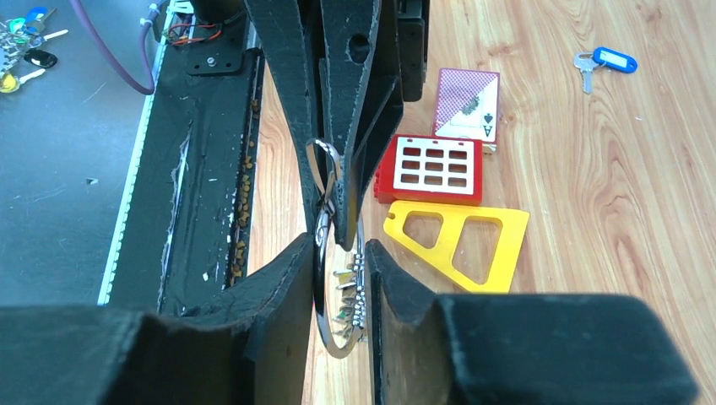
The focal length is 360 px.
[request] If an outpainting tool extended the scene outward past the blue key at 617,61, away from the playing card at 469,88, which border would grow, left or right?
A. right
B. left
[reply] A
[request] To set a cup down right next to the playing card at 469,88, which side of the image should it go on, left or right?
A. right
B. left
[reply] A
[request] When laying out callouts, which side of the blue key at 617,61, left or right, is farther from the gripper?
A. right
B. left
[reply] A
